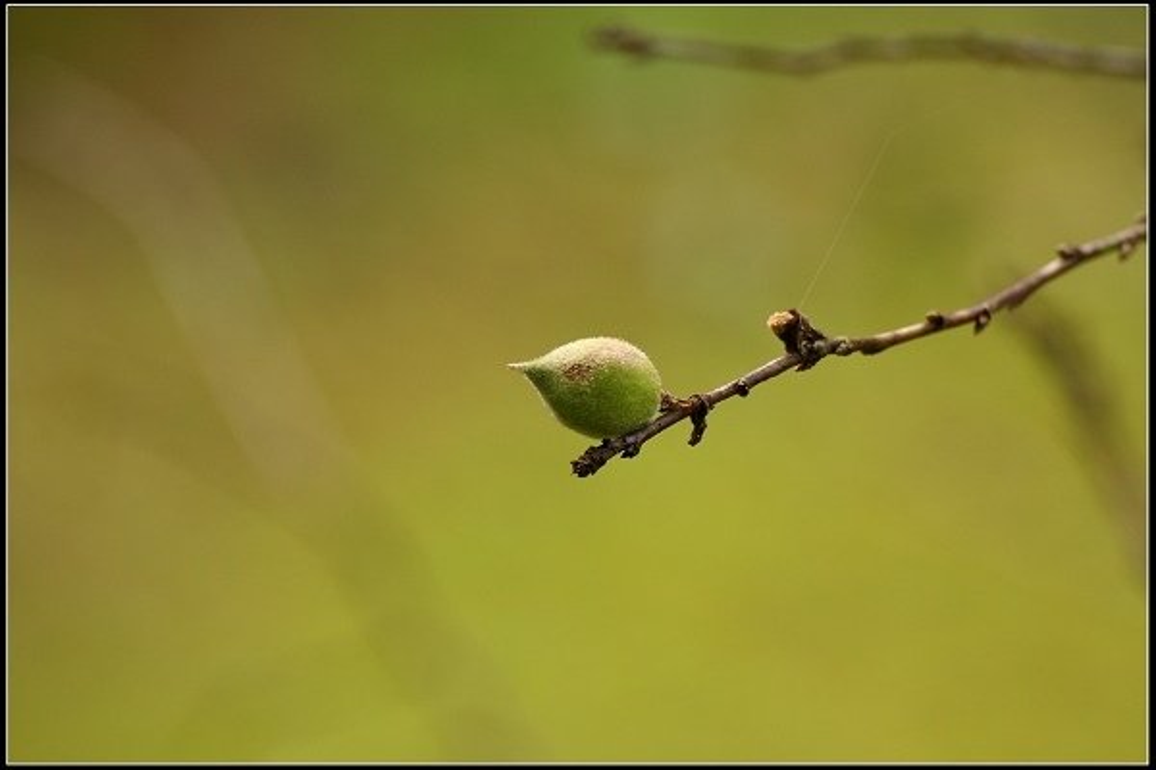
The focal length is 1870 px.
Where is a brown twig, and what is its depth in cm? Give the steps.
Location: (825, 345)
Endpoints: (577, 461), (1143, 230)
Span in pixels = √((1143 - 577)² + (461 - 230)²) = 611 px
Physical span ≈ 8.2 cm
Depth = focal length · physical span / span in pixels = 1870 · 8.2 / 611 = 25.1 cm
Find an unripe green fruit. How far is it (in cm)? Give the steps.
Location: (598, 385)
Endpoints: (509, 364), (659, 399)
Span in pixels = √((659 - 509)² + (399 - 364)²) = 154 px
Physical span ≈ 2.0 cm
Depth = focal length · physical span / span in pixels = 1870 · 2.0 / 154 = 24.3 cm
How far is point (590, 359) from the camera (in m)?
0.246
